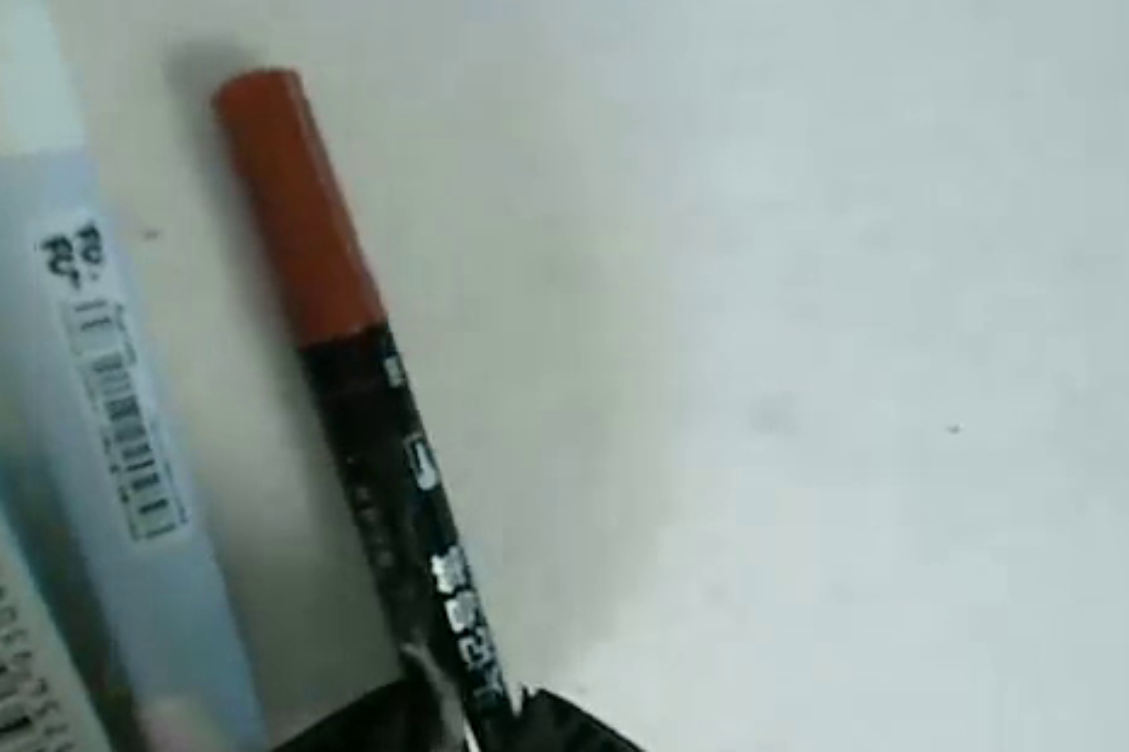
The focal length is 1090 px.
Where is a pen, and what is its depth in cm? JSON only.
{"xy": [348, 350], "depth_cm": 12.9}
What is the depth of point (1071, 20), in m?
0.151
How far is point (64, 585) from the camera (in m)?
0.130
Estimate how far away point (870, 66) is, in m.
0.144
